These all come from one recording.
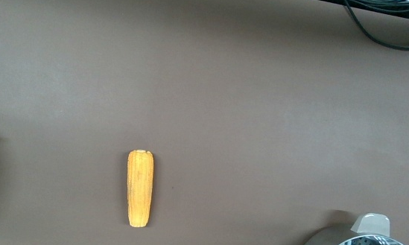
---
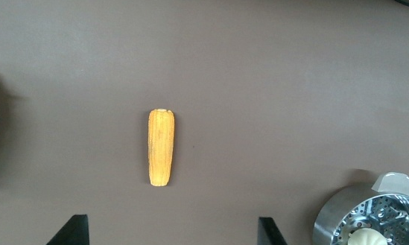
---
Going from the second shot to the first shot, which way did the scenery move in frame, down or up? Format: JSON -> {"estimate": "down"}
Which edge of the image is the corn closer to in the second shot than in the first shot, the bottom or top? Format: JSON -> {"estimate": "top"}
